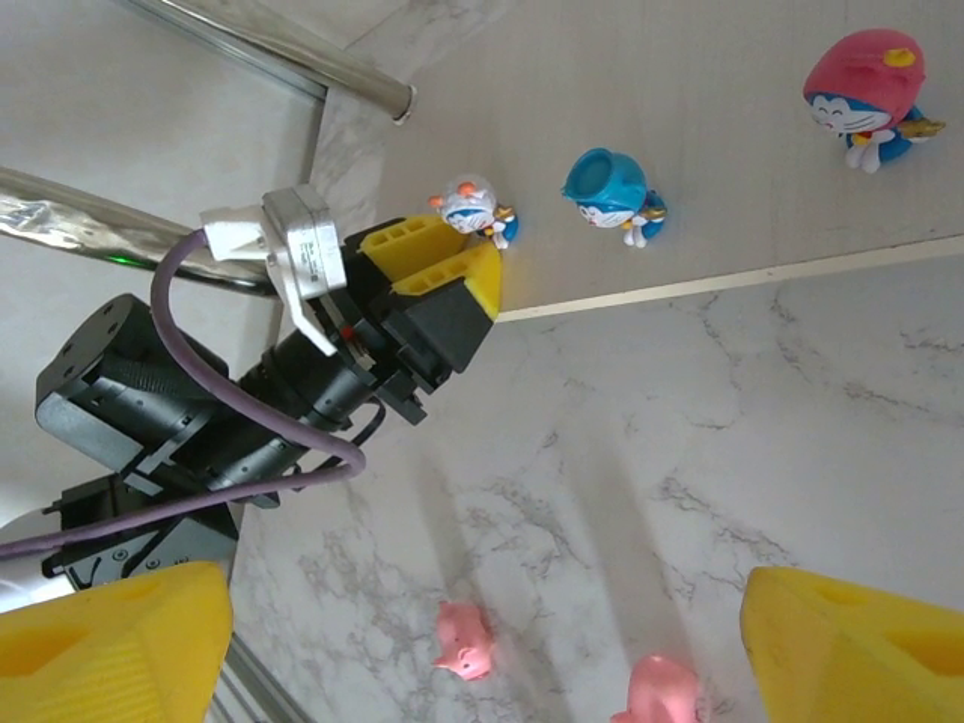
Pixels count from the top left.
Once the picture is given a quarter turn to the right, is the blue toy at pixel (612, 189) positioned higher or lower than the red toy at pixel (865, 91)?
higher
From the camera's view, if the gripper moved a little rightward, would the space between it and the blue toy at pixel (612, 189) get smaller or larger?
smaller
